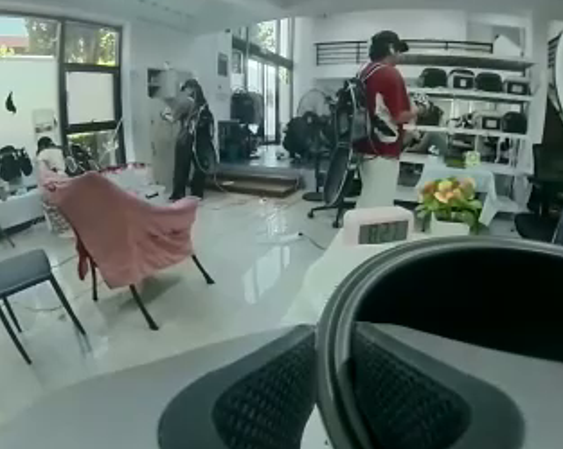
Operator: Need depth of point (504, 20) from the camera. Measure in meters.
Robot: about 2.34 m
Operator: Who is nearer to the camera, point (428, 33) or point (184, 336)?
Robot: point (184, 336)
Operator: Distance of point (441, 388) from the lens, in meters?
Robot: about 0.06 m
Operator: depth from camera for point (398, 115)
Measure in meters.
Robot: about 1.53 m
Operator: Report the point-to-point distance between point (504, 20) and point (441, 388). Measure in meters.
Robot: about 4.72 m
Operator: Say the depth of point (385, 87). Measure in meters.
Robot: about 1.49 m
Operator: Range to point (96, 295), in meters?
Robot: about 1.67 m
Operator: Estimate the distance that separates point (428, 33) and point (398, 115). Measure in meters.
Robot: about 3.27 m
